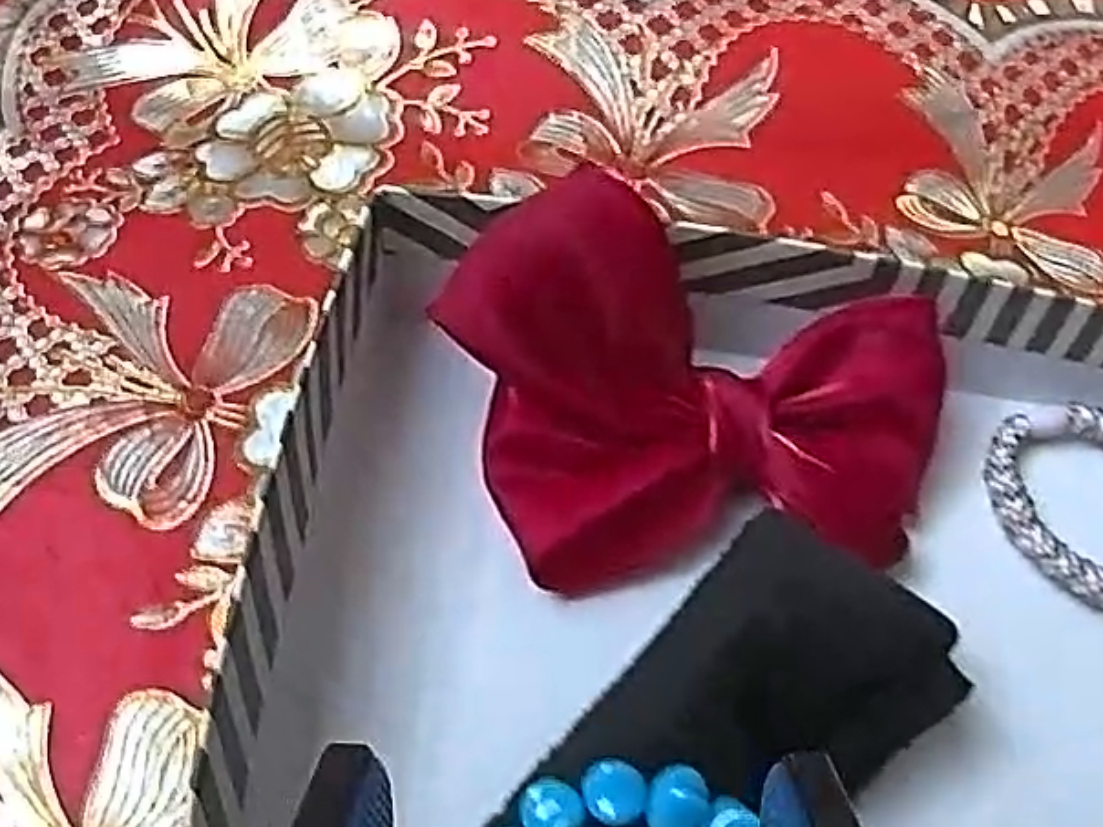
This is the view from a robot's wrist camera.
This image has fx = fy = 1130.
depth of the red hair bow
Measured from the camera, the red hair bow is 0.219 m away.

